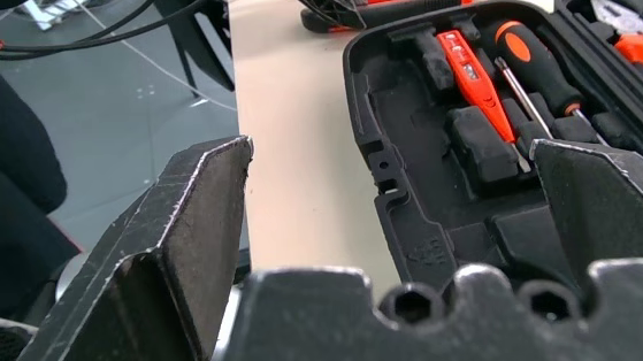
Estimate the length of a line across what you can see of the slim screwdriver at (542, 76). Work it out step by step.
Actual span ≈ 2.2 cm
Opposite edges: (528, 87), (558, 64)
Apparent span = √((558 - 528)² + (87 - 64)²) = 38 px
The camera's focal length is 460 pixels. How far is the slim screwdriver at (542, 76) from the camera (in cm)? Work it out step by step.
Distance = focal length × actual span / apparent span = 460 × 2.2 / 38 = 26.6 cm
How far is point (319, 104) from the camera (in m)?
0.311
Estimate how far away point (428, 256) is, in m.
0.195
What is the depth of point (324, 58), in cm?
34.6
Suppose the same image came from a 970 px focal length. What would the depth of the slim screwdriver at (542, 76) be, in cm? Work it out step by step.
Distance = focal length × actual span / apparent span = 970 × 2.2 / 38 = 56.2 cm
